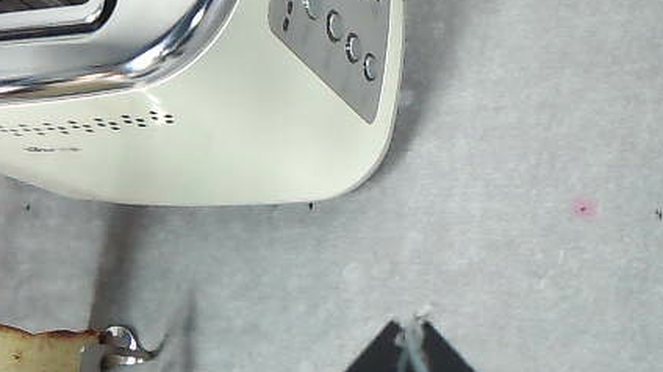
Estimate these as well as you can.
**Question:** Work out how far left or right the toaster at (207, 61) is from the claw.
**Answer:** 76 millimetres left

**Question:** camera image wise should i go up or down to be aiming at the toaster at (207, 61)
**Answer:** Up

